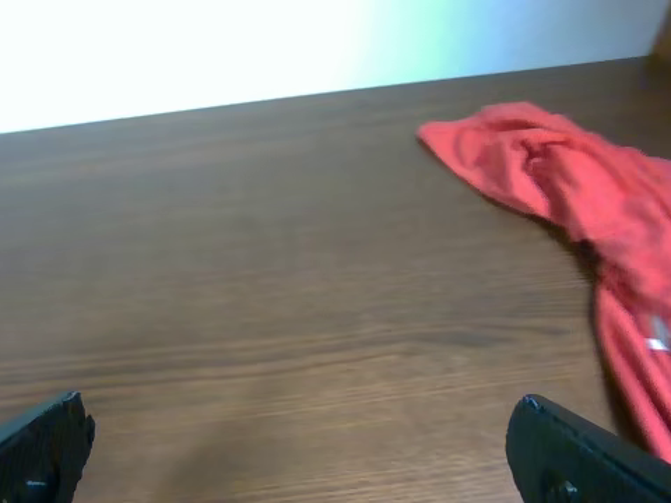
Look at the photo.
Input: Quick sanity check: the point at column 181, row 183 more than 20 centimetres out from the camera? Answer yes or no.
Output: Yes
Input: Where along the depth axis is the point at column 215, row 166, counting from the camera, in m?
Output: 0.462
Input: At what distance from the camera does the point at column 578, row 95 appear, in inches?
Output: 22.1
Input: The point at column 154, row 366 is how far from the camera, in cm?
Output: 27.8
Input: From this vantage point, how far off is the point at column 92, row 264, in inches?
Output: 13.8
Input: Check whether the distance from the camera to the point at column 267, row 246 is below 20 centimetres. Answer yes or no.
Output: No
